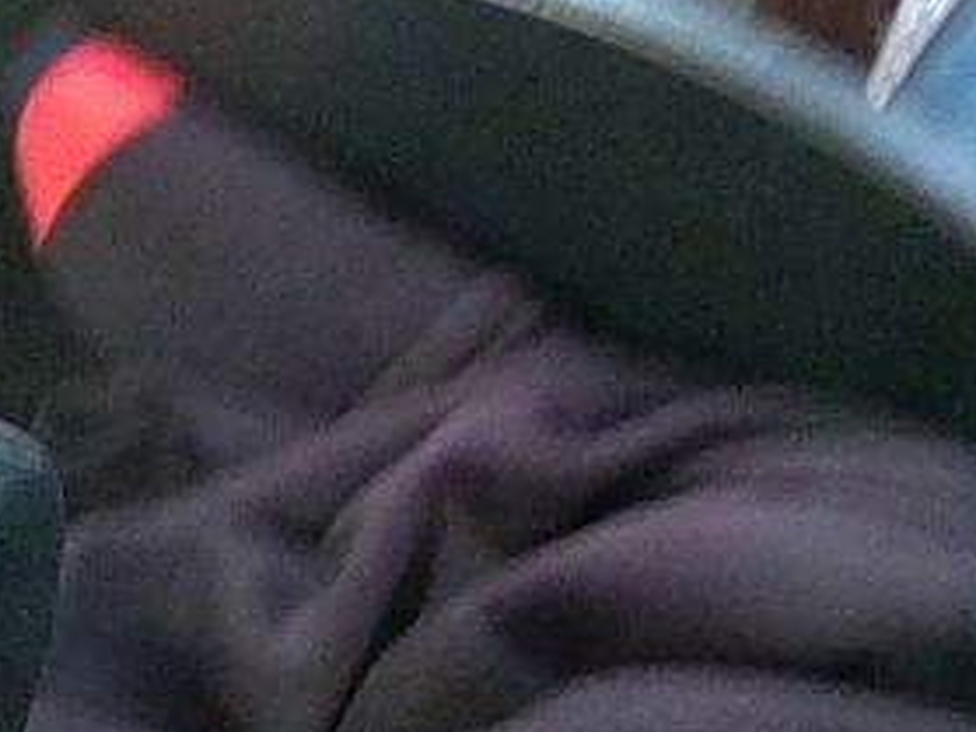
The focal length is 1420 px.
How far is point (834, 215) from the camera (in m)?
0.19
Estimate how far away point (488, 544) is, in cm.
19.1
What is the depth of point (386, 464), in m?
0.20
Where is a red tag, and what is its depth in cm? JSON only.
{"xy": [89, 120], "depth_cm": 22.0}
